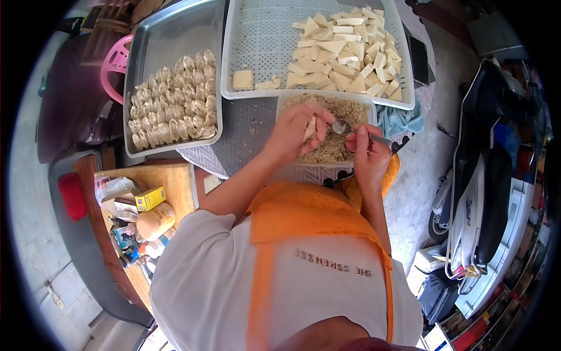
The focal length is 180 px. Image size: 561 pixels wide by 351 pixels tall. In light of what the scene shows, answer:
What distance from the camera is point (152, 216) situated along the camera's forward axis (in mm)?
482

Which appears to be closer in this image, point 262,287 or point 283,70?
point 262,287

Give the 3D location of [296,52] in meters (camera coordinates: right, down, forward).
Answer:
(0.028, -0.298, 0.325)

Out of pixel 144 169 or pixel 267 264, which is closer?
pixel 267 264

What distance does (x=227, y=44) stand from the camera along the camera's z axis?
11.63 inches

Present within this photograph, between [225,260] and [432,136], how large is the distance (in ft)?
5.082

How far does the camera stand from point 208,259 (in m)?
0.163

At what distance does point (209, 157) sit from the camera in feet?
1.386

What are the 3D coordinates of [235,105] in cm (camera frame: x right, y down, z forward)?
(-11.6, -18.8, 38.5)

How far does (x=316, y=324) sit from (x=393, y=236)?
4.752ft

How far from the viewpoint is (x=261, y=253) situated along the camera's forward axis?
18.5 cm

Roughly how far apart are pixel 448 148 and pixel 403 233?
80.8 centimetres

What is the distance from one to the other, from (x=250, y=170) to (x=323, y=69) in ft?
0.879

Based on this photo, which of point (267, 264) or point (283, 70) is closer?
point (267, 264)

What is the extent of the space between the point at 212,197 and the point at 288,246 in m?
0.200

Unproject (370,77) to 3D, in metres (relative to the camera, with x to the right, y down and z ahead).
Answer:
(0.207, -0.254, 0.334)

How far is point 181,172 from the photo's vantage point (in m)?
0.577

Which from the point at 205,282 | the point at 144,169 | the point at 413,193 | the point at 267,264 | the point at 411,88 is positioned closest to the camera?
the point at 205,282

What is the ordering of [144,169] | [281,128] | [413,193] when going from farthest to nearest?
[413,193], [144,169], [281,128]

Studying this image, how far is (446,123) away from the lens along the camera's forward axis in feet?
2.947

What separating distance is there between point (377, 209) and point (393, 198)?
1.021 m

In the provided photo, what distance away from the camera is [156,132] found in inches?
14.47

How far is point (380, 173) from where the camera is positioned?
0.939ft
